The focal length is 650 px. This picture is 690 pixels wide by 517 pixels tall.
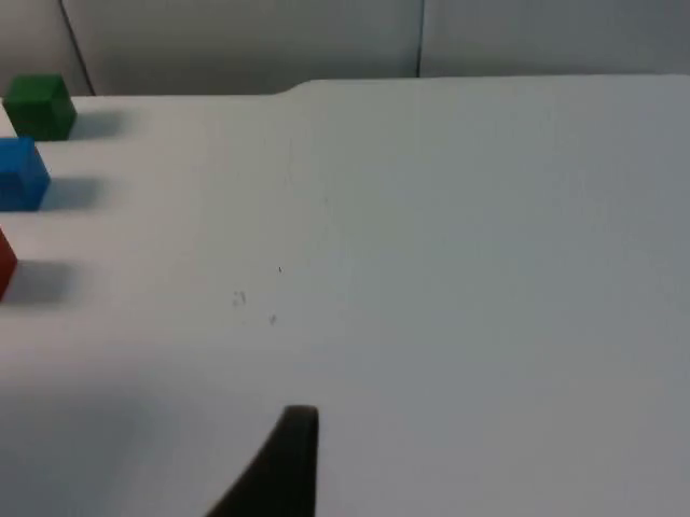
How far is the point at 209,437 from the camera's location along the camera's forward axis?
47.3cm

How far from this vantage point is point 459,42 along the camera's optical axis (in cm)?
78.0

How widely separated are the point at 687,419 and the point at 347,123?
1.443ft

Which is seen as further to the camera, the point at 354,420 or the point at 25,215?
the point at 25,215

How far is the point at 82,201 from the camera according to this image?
25.25 inches

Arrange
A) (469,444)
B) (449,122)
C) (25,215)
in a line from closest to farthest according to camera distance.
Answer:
(469,444) < (25,215) < (449,122)

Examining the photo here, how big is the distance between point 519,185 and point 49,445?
1.547 ft

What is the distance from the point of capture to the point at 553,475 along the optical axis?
17.71 inches

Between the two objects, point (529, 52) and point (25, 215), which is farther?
point (529, 52)

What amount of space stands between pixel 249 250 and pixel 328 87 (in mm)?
271

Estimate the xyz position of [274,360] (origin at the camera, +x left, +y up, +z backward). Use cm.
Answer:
(5.5, -6.5, -51.6)

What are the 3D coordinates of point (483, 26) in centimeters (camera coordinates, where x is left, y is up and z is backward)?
(-16.1, 29.1, -76.5)

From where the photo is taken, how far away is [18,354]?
1.721 feet

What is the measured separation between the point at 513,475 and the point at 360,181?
326 mm

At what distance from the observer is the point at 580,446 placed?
0.464m

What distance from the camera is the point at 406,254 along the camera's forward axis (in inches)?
23.22

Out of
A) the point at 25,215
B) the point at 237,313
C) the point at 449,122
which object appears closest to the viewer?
the point at 237,313

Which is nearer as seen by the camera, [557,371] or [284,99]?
[557,371]

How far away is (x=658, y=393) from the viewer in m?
0.492

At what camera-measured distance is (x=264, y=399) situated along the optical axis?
1.618ft

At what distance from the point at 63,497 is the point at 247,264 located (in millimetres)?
235

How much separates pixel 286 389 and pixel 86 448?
0.146m

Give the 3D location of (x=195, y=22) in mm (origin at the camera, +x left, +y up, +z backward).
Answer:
(170, 293, -759)
